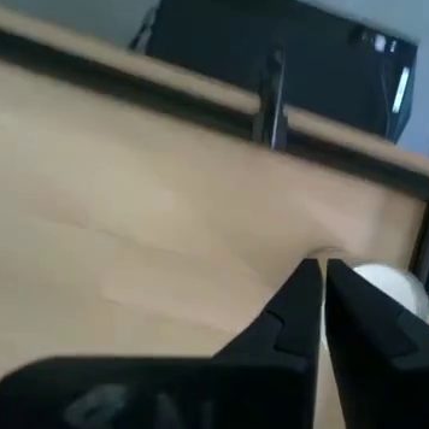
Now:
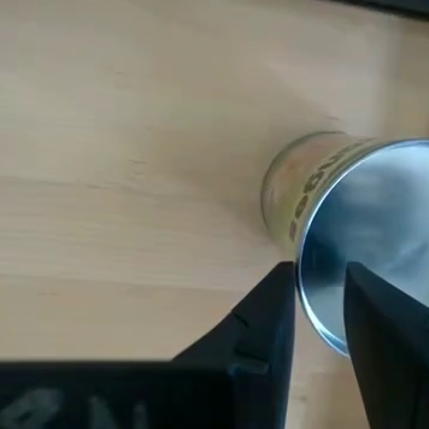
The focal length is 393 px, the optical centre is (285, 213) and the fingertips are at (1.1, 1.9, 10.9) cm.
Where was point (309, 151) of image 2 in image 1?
[323, 256]
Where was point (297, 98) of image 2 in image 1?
[321, 225]
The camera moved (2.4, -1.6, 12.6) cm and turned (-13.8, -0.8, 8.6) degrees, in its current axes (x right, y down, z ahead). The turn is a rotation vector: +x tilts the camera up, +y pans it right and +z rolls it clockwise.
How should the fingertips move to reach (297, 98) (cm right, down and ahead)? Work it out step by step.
Same point in image 1: (321, 225)
Lens distortion: small
Without the rotation = (321, 225) rotated by (13.8, 0.8, -8.6) degrees = (322, 123)
Shift in x = 322 − 297 = 25 px
Pixels from centre = 322 − 285 = 37 px
Depth = (focal length × move right − pixels from centre × move ahead) ÷ shift = (393 × 2.4 − 37 × 12.6) ÷ 25 = (943.2 − 466.2) ÷ 25 = 477 ÷ 25 = 19.1 cm
Right of the camera = (x − centre x) × depth ÷ focal length = (297 − 285) × 19.1 ÷ 393 = 0.6 cm
Down from the camera = (y − centre y) × depth ÷ focal length = (98 − 213) × 19.1 ÷ 393 = -5.6 cm
Offset = (right, down, depth) − fingertips = (0.6, -5.6, 19.1) − (1.1, 1.9, 10.9) = (-0.5, -7.5, 8.2) cm
If I closed now, would that point be between the fingertips? no
